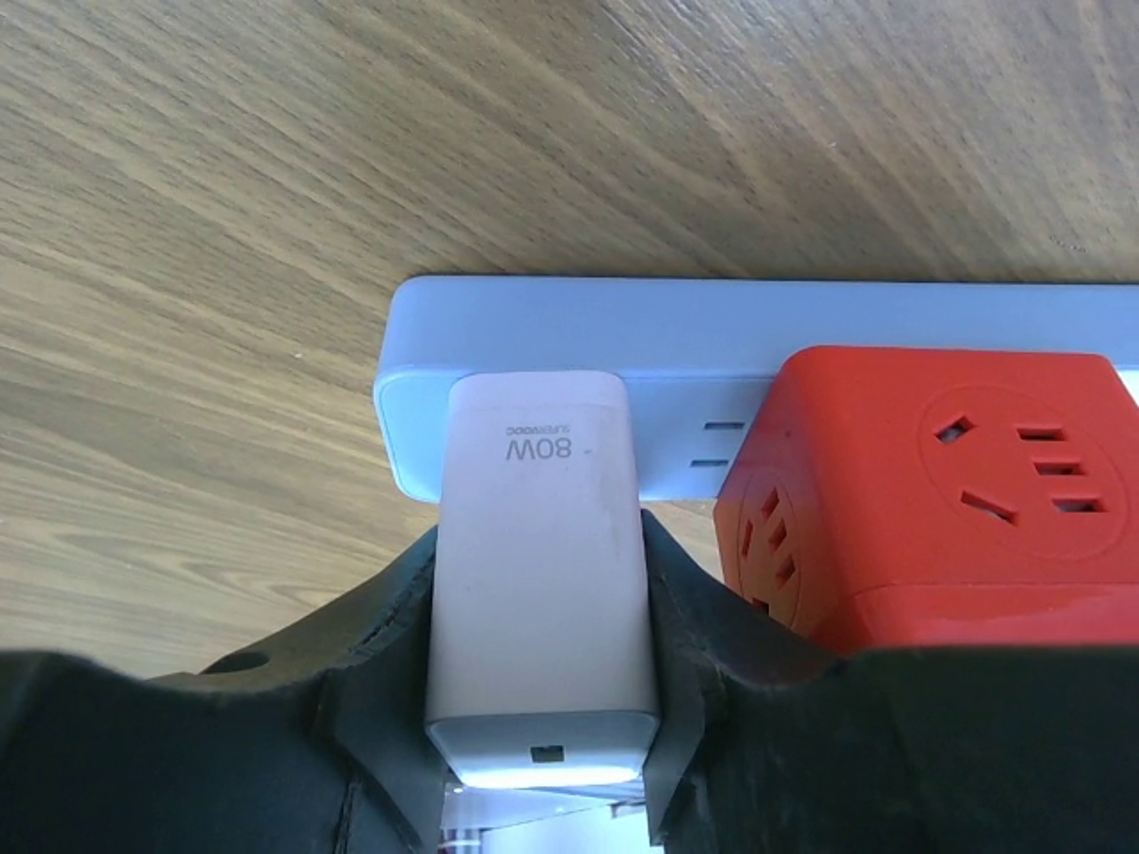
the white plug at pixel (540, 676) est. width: 3.0 cm.
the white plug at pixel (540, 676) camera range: 9.3 cm.
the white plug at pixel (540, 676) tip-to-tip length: 6.6 cm.
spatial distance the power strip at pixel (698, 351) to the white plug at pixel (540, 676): 6.3 cm.
